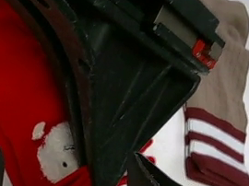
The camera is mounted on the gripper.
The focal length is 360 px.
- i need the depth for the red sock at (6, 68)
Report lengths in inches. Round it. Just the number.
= 8
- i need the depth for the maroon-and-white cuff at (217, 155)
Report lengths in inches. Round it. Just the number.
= 12
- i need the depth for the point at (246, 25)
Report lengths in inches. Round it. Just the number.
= 15
